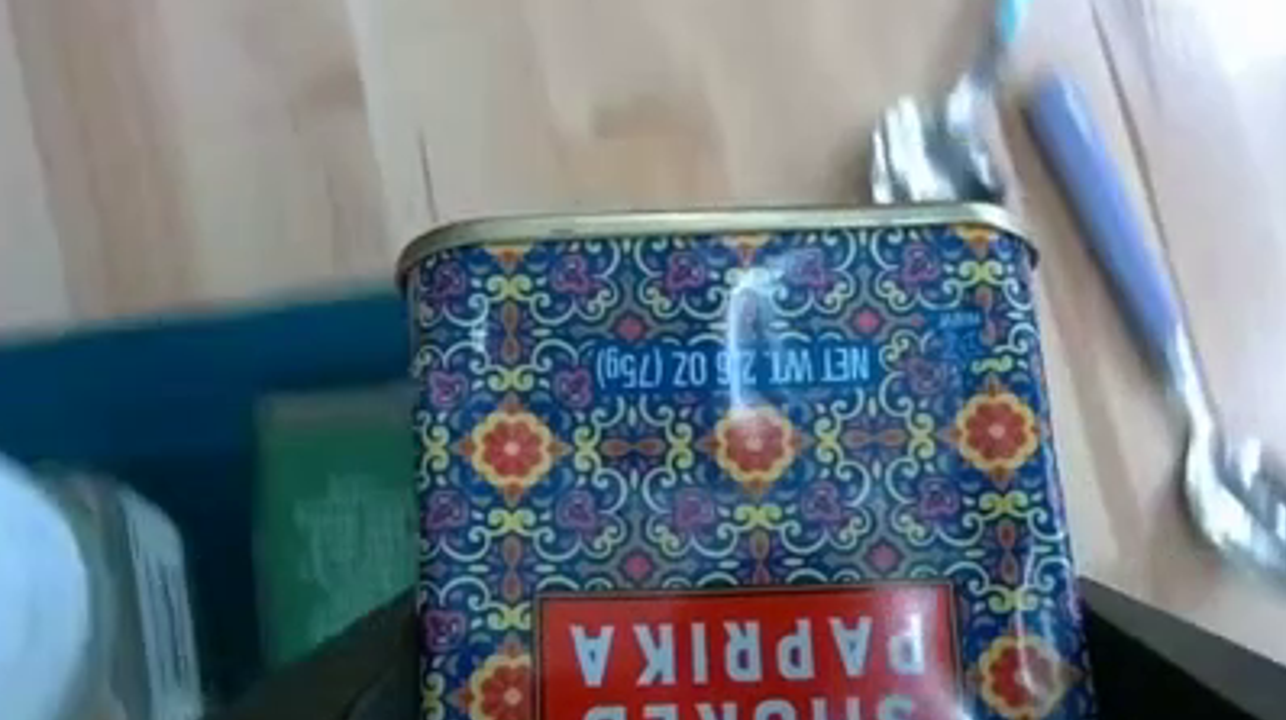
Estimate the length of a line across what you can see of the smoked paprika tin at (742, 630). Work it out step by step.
Physical span ≈ 5.4 cm
Endpoints: (424, 636), (1077, 625)
Apparent span = √((1077 − 424)² + (636 − 625)²) = 653 px
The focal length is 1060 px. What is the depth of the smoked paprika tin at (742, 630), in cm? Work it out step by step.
Distance = focal length × physical span ÷ apparent span = 1060 × 5.4 ÷ 653 = 8.8 cm
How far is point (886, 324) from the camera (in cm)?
9.2
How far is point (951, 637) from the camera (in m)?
0.09
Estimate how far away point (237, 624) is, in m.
0.22
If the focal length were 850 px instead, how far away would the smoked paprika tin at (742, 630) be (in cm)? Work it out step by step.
Distance = focal length × physical span ÷ apparent span = 850 × 5.4 ÷ 653 = 7.0 cm
